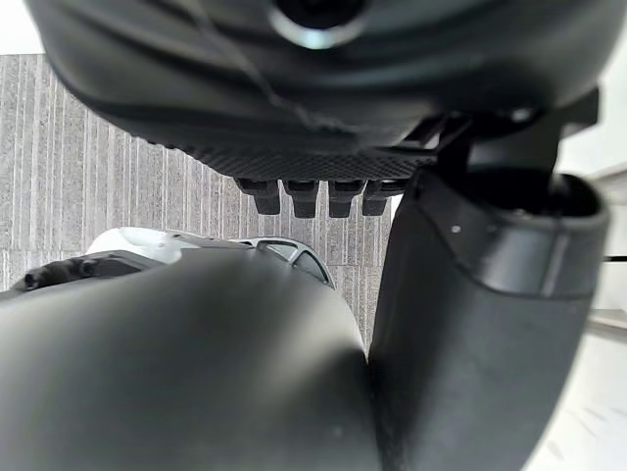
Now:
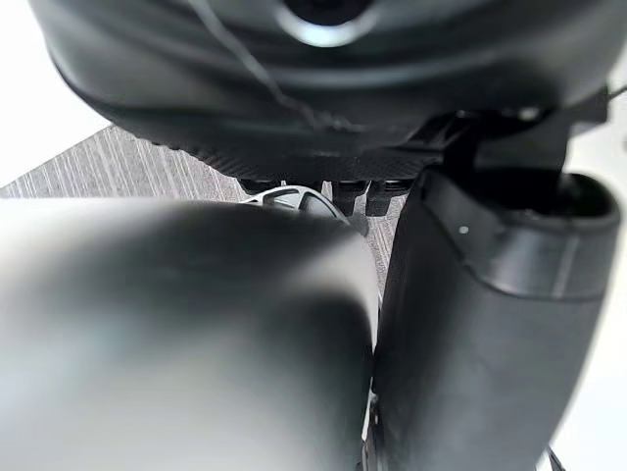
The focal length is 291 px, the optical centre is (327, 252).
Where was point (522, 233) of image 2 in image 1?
on the gripper
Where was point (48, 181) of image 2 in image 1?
out of view
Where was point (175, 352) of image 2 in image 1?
out of view
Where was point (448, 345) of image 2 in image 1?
on the gripper
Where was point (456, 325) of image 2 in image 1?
on the gripper
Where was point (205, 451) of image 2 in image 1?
out of view
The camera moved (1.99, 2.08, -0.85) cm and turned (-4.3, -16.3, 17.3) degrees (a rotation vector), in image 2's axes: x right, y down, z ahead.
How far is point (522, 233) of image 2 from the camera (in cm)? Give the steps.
In image 1: it moves with the camera, so can't triangulate
Depth by eye ≈ 3.9 cm
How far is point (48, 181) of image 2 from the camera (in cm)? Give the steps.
In image 1: out of view, so can't triangulate
Depth by eye ≈ 77.5 cm
